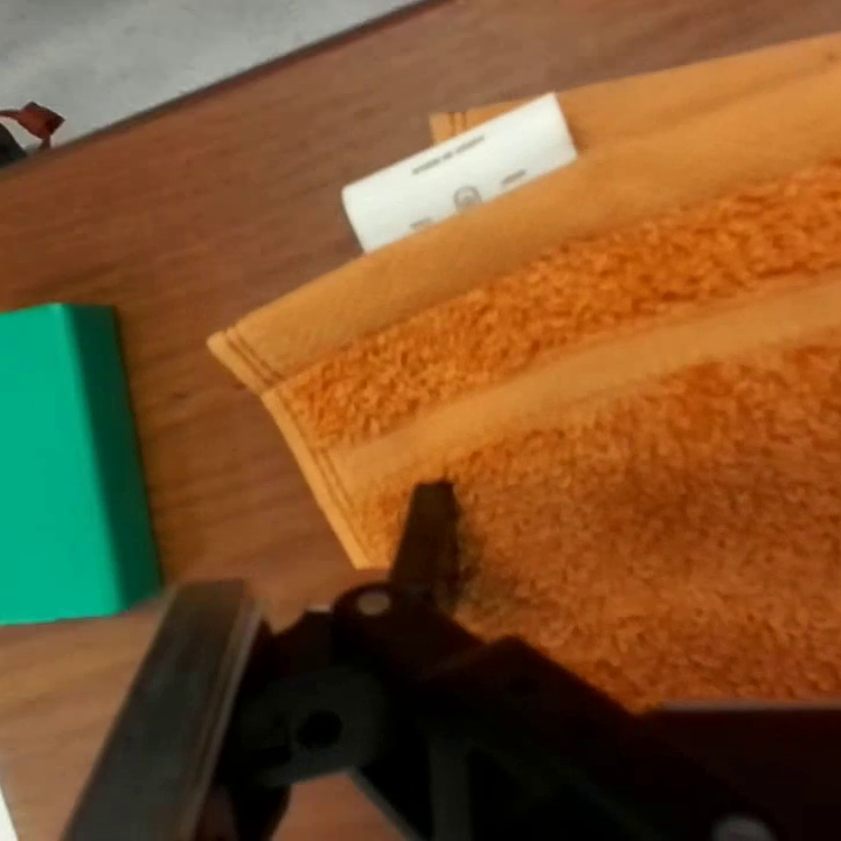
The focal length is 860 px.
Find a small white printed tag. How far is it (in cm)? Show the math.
Location: (459, 172)
Endpoints: (349, 224), (566, 125)
Size in pixels = sqrt((566 - 349)^2 + (224 - 125)^2) = 239 px
Real size: about 4.4 cm
Distance = focal length * real size / size in pixels = 860 * 4.4 / 239 = 15.8 cm
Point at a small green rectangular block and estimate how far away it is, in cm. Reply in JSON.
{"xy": [43, 461], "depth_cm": 16.8}
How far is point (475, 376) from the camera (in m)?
0.158
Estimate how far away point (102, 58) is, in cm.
88.6
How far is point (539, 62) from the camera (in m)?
0.158
